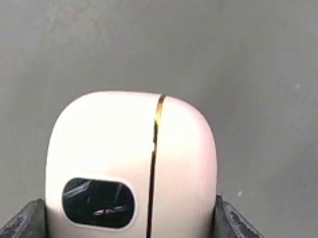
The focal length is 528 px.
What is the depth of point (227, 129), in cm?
24.5
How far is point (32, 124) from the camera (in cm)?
26.9
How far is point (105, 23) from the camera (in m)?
0.259
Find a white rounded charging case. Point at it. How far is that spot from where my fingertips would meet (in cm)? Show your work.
Where the fingertips would meet: at (132, 214), depth ≈ 14.9 cm
White rounded charging case: at (130, 180), depth ≈ 12.7 cm
Ahead = object depth − fingertip depth = 12.7 − 14.9 = -2.2 cm
Right of the fingertips ≈ 0.0 cm
Down from the fingertips ≈ -1.1 cm
Straight-line distance = √(ahead² + right² + down²) = √((-2.2)² + 0.0² + (-1.1)²) = 2.5 cm
